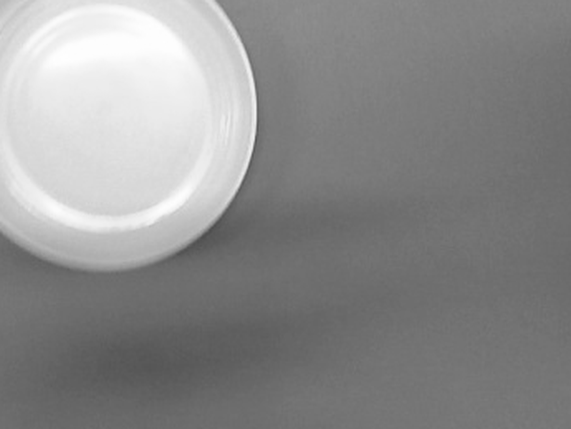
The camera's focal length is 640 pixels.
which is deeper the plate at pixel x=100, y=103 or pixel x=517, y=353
pixel x=517, y=353
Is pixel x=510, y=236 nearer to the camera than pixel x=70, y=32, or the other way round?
pixel x=70, y=32
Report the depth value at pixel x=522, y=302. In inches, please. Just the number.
19.6
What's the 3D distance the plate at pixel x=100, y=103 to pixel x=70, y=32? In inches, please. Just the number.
1.9
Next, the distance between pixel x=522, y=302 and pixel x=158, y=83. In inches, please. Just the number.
12.1
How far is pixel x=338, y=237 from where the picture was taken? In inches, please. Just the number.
18.4
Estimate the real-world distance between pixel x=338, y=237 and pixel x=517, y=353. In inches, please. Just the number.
6.6
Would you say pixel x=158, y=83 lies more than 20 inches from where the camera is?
No
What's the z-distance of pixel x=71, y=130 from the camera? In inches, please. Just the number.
16.5
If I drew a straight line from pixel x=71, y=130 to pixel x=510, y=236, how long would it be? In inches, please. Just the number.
12.5
